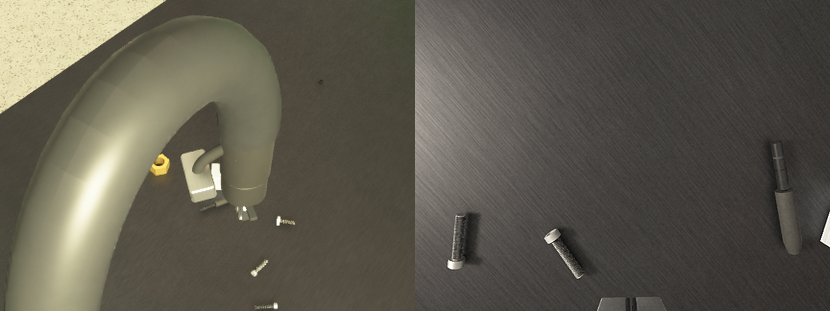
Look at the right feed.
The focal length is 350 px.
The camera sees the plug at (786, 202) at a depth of 203 millimetres.
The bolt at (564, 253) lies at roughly 207 millimetres from the camera.
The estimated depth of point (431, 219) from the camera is 209 millimetres.
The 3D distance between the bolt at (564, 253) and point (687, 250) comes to 75 millimetres.
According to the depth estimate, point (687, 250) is 216 millimetres from the camera.
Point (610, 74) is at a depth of 201 millimetres.
